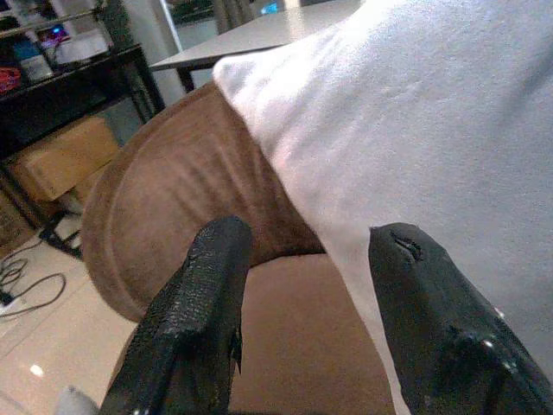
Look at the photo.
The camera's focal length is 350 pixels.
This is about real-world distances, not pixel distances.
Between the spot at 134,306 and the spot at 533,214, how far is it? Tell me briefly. About 58.2 centimetres, straight-line.
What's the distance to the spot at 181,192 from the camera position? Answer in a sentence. It's about 60.5 centimetres away.
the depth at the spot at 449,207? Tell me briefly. Approximately 14.3 centimetres.
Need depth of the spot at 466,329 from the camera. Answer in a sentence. It's roughly 6.1 centimetres from the lens.
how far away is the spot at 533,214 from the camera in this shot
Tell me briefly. 13.0 centimetres.
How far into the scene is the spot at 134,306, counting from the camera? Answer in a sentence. It's roughly 58.1 centimetres from the lens.
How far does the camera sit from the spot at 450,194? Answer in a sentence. The camera is 14.3 centimetres from the spot at 450,194.
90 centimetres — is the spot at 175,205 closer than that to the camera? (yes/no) yes
